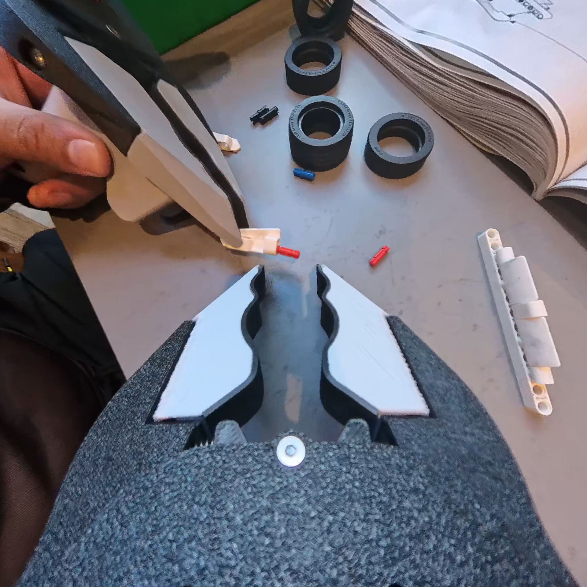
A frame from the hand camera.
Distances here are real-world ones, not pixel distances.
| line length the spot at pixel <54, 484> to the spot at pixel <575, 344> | 346 mm |
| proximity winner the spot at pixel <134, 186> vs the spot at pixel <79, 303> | The spot at pixel <134, 186> |
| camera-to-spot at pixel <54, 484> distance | 175 mm |
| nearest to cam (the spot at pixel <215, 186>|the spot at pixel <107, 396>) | The spot at pixel <215, 186> |
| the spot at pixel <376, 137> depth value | 164 mm |
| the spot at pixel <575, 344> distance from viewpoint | 138 mm |
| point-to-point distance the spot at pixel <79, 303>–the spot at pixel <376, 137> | 322 mm |
